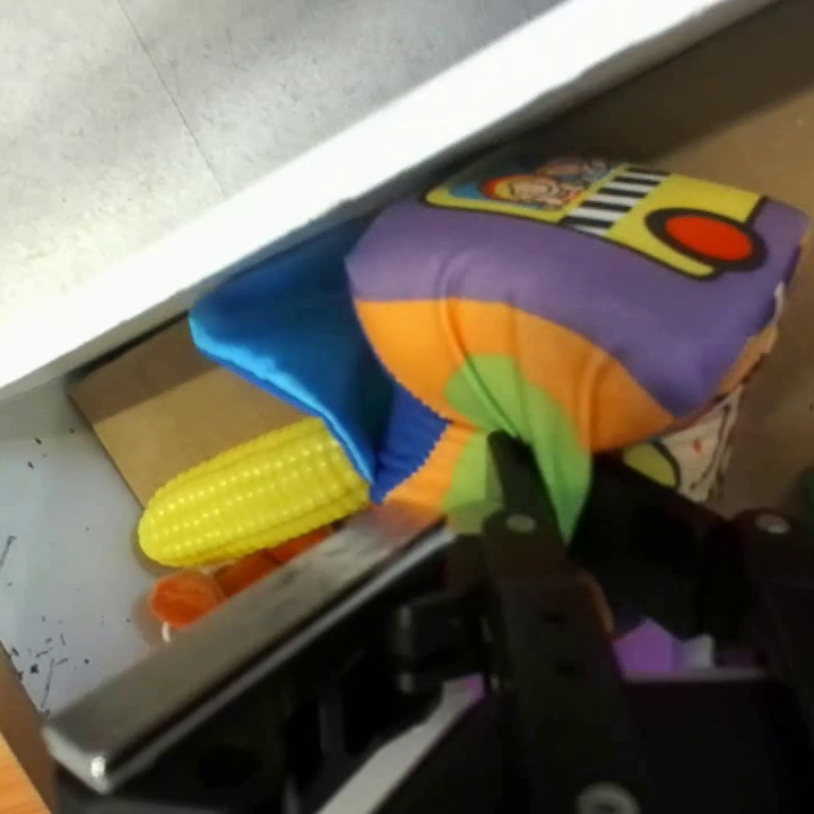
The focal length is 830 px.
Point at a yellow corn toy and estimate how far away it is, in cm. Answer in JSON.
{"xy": [253, 491], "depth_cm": 24.4}
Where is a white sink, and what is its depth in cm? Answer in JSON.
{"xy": [384, 158], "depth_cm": 16.2}
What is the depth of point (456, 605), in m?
0.100
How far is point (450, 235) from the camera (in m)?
0.153
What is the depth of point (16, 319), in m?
0.892
